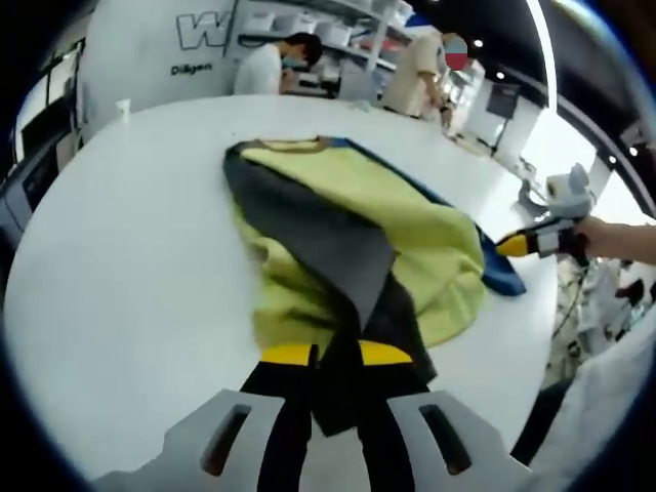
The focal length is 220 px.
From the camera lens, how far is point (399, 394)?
60 millimetres

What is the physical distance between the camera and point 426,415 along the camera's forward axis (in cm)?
5.2

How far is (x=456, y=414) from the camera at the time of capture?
1.75 inches

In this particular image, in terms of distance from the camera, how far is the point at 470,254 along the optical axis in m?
0.167

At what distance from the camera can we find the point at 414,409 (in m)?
0.051

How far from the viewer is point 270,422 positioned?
4.6 centimetres

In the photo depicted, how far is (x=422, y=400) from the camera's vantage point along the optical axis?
5.5cm

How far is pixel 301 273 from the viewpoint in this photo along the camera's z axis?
127 millimetres

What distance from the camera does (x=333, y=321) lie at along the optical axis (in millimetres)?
115
